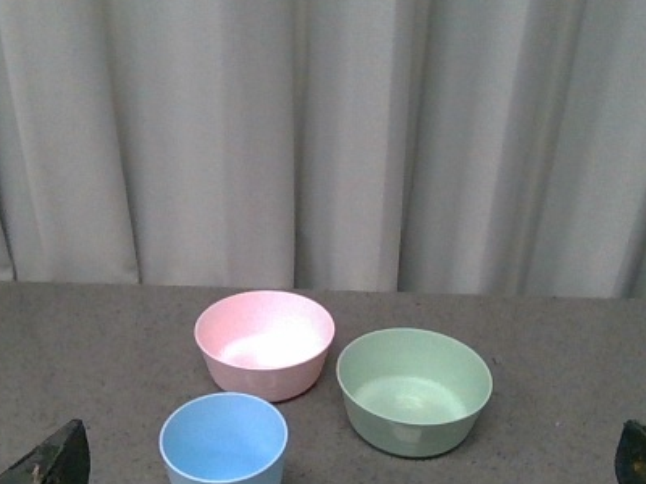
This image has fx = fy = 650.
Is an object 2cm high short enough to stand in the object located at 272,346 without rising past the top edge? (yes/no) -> Yes.
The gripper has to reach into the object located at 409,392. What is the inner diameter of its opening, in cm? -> Approx. 11cm.
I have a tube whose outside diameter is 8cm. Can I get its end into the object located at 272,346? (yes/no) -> Yes.
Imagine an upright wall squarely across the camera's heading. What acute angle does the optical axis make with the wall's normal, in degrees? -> Approx. 26°.
